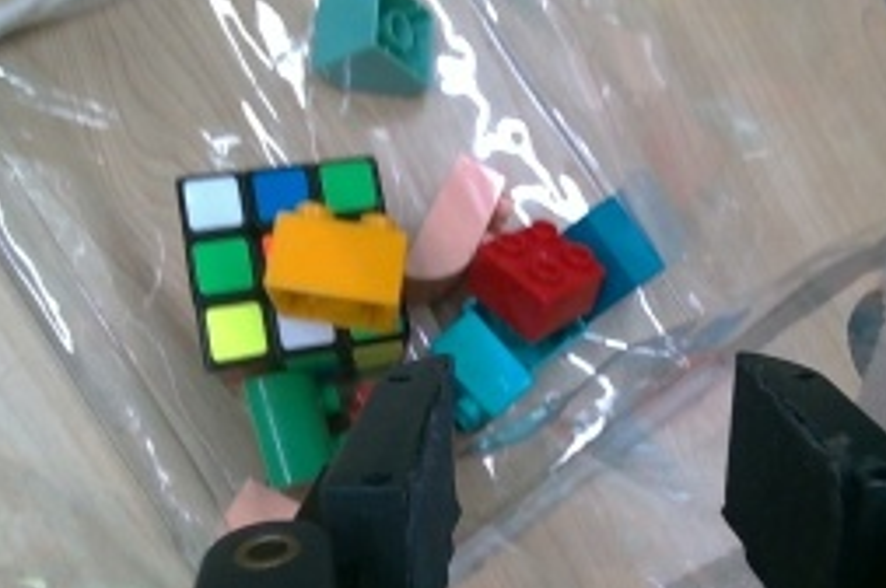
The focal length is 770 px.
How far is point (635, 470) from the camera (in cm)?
28.3
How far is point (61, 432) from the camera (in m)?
0.243
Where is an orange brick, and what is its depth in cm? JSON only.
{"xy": [334, 267], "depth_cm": 18.2}
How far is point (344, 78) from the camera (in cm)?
27.5
